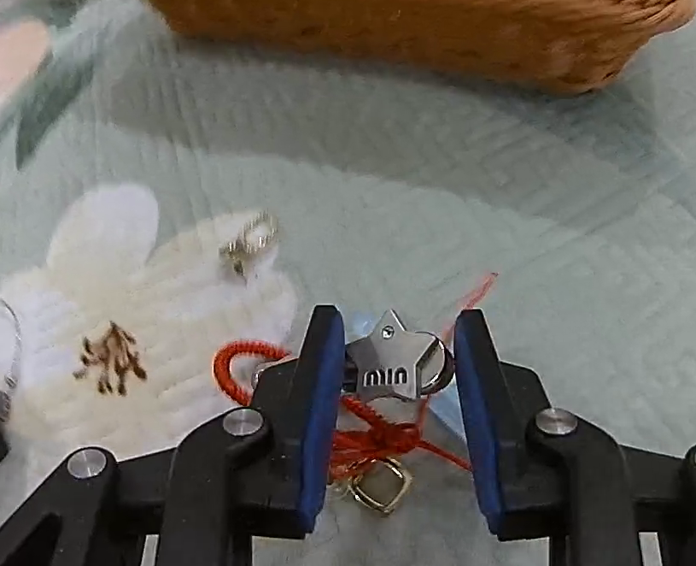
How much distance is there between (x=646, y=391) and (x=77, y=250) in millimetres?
208

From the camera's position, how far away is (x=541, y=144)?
0.190 meters

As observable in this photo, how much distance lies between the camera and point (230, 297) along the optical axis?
6.80 inches

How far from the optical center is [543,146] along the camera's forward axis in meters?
0.189

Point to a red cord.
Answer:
(381,433)

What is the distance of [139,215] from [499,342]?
14.2 cm

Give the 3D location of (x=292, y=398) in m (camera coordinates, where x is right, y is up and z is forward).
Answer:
(-0.010, -0.021, 0.093)

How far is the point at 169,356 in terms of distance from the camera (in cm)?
16.4

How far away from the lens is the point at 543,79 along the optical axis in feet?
0.646

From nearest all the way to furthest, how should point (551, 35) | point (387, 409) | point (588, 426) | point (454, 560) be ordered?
point (588, 426) < point (454, 560) < point (387, 409) < point (551, 35)

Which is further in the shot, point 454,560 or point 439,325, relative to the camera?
point 439,325

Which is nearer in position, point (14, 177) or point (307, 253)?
point (307, 253)

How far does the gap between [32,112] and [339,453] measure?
249mm

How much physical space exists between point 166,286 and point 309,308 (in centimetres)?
5.3

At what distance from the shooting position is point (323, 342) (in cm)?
10.9

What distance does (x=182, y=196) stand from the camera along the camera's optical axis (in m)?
0.199

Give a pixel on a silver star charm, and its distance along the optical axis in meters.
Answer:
(394, 360), 0.124 meters

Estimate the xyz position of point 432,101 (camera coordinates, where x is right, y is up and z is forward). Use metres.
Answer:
(0.035, 0.076, 0.210)

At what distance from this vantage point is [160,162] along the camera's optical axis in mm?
211
